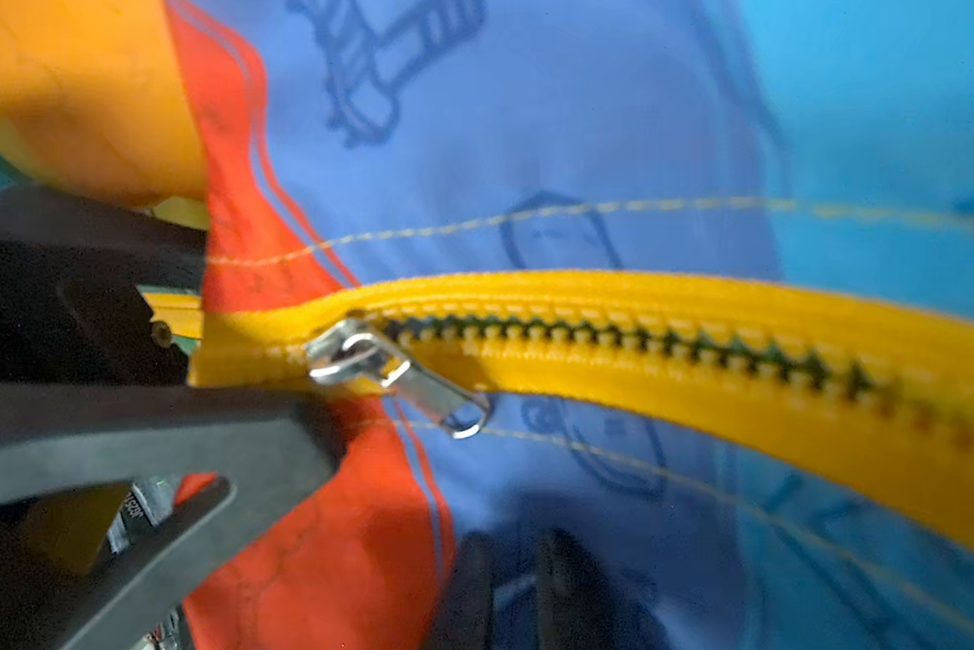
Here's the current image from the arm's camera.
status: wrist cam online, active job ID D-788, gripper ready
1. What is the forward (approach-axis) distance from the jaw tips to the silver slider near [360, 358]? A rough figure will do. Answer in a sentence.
Depth-wise, along the approach, the silver slider near [360, 358] lies in front of the fingers by 1 cm.
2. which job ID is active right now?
Job D-788
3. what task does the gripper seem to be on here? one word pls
Zipping
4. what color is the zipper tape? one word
Yellow
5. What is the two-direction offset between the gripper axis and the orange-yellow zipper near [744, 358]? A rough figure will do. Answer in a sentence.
The alignment correction needed for the orange-yellow zipper near [744, 358] in the gripper's own frame is 3 cm right and 5 cm up.
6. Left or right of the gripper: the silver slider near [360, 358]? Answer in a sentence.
With respect to the fingers, the silver slider near [360, 358] is located on the left.
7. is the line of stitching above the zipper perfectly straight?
No, the stitching above the zipper is curved.
